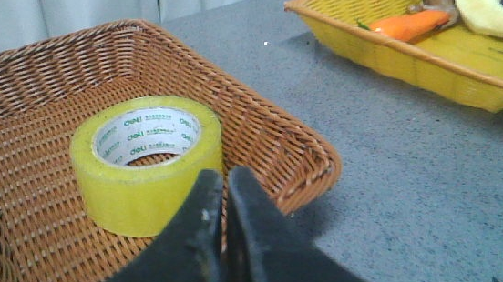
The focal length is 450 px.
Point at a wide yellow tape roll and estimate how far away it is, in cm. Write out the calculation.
Pixel: (132, 201)
Opposite edges: (80, 187), (220, 142)
Size in the image = sqrt((220 - 80)^2 + (187 - 142)^2) = 147 px
Real size: about 10.2 cm
Distance = focal length * real size / size in the image = 450 * 10.2 / 147 = 31.2 cm
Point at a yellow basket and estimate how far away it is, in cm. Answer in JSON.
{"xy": [446, 74], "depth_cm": 41.3}
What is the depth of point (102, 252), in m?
0.307
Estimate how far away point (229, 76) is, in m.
0.397
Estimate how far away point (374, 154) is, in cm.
39.9
